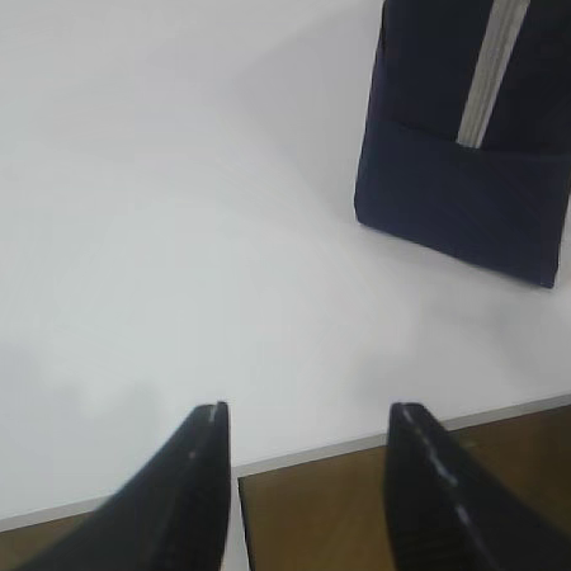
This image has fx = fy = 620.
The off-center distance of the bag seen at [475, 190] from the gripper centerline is 10cm to the right.
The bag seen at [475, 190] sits 37cm from the camera.
